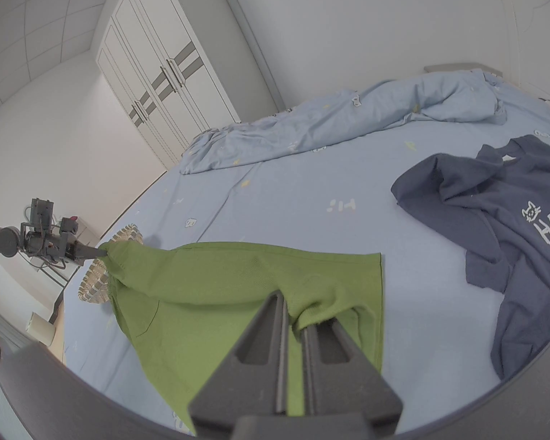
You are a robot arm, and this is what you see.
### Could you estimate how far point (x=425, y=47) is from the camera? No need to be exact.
Looks like 633 mm.

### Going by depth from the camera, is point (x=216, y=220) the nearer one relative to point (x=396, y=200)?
no

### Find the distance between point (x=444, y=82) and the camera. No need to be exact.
301 mm, roughly.

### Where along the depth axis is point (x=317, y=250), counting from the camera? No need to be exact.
Approximately 274 mm.

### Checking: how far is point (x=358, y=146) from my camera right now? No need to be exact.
Looks like 418 mm.

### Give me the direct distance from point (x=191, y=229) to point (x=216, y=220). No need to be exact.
roughly 91 mm

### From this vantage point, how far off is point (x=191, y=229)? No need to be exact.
Point (x=191, y=229) sits about 485 mm away.

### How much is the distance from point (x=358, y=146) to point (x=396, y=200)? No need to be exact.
Looks like 221 mm.

